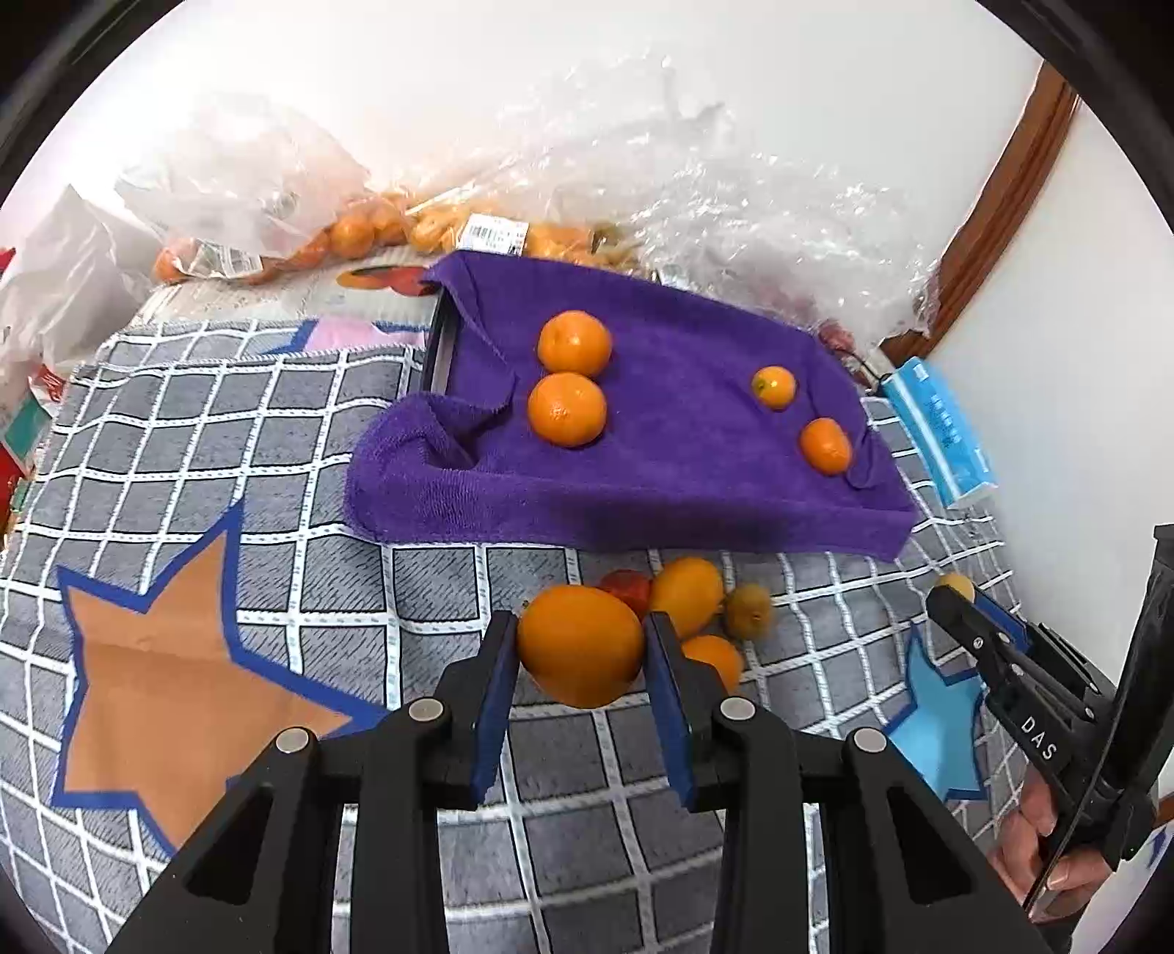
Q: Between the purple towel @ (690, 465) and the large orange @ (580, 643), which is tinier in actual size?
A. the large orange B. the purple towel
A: A
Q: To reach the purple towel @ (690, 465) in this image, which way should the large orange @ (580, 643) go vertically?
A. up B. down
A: A
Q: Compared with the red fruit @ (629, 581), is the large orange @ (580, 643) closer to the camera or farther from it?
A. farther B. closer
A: B
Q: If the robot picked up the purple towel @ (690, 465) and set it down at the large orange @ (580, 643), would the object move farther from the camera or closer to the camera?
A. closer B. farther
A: A
